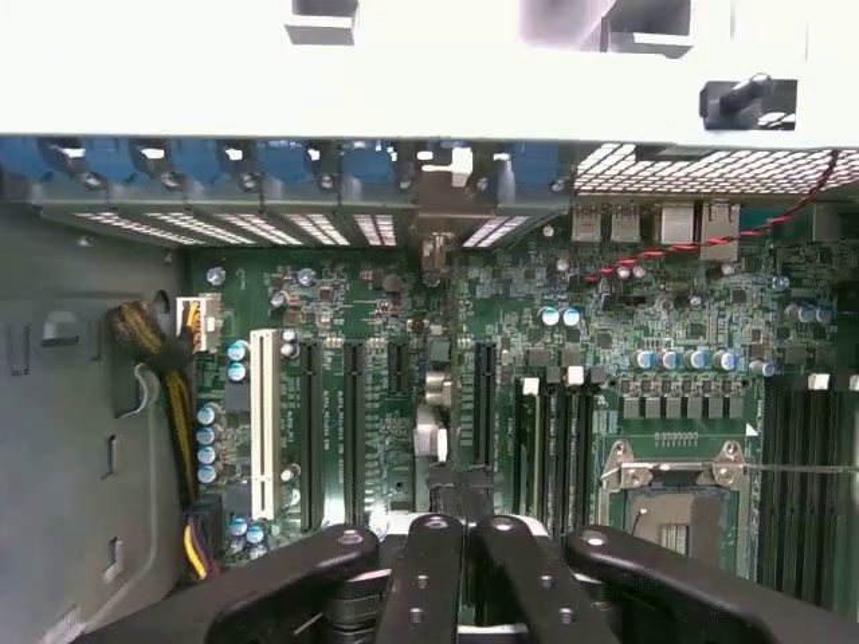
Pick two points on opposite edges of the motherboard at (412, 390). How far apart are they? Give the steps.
Real size: about 27.6 cm
Edge pixels: (197, 385), (777, 399)
Size in pixels = sqrt((777 - 197)^2 + (399 - 385)^2) = 580 px
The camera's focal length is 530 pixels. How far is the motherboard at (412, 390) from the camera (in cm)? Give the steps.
Depth = focal length * real size / size in pixels = 530 * 27.6 / 580 = 25.2 cm
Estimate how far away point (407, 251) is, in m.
0.248
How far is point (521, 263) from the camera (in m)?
0.250
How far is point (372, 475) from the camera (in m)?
0.250
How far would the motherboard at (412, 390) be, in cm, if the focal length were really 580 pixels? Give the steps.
Depth = focal length * real size / size in pixels = 580 * 27.6 / 580 = 27.6 cm
